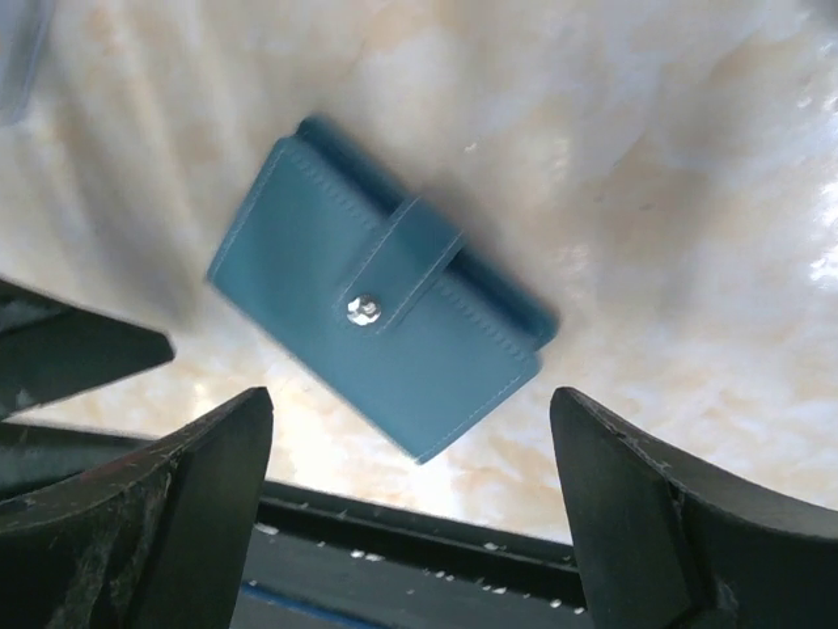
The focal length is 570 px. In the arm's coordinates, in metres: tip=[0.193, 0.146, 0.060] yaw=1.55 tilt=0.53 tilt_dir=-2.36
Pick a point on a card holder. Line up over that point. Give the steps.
Card holder: pixel (346, 267)
Spot straight below the gripper: (452, 339)
Gap right in the picture ≈ -0.036 m
Gap up in the picture ≈ 0.017 m
Picture right, in the arm's axes = (cos(yaw), sin(yaw)) = (cos(1.55), sin(1.55)) = (0.021, 1.000)
Picture up, in the arm's axes = (-sin(yaw), cos(yaw)) = (-1.000, 0.021)
Move = gap right × picture right + gap up × picture up = -0.036 × (0.021, 1.000) + 0.017 × (-1.000, 0.021) = (-0.018, -0.036) m
New position = tip + move = (0.193, 0.146) + (-0.018, -0.036) = (0.175, 0.110) m
Distance to move = √((-0.018)² + (-0.036)²) = 0.040 m
Lined up before the move (within 0.02 m)? 0.040 ≥ 0.02, so no
